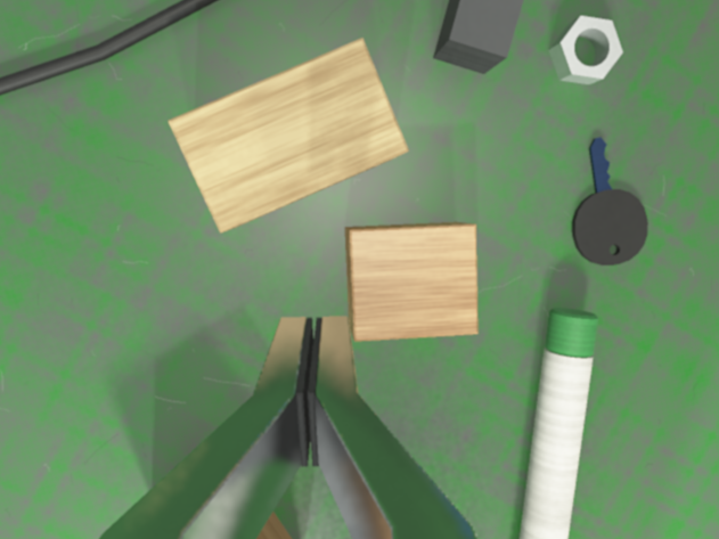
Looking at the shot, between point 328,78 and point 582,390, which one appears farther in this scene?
point 582,390

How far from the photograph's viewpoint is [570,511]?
212 mm

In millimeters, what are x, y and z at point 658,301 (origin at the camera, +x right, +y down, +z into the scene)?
(113, 12, 222)

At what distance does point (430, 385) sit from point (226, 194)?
10.4 cm

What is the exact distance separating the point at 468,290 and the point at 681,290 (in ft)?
0.307

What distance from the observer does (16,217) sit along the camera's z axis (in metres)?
0.198

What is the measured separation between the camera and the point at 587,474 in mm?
227

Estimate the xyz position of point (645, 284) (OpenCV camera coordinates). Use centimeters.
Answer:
(10.8, 0.6, 22.1)

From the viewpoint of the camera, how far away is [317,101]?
6.52 inches

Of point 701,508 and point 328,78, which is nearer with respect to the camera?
point 328,78

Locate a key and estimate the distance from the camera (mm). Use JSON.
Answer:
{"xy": [607, 217], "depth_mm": 213}

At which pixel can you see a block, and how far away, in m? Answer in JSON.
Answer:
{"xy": [478, 31], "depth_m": 0.181}

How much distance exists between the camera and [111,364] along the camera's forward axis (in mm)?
206

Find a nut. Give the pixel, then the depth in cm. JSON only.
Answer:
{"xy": [599, 42], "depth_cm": 20.4}

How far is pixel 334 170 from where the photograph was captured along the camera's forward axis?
16.8 cm

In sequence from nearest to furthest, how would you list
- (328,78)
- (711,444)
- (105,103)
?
(328,78), (105,103), (711,444)

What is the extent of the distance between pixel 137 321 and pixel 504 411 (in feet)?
0.453

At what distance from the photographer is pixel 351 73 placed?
0.166 m

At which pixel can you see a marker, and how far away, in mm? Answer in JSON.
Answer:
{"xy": [558, 425], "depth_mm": 207}

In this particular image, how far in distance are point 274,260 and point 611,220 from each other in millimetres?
123

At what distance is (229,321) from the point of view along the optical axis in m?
0.208
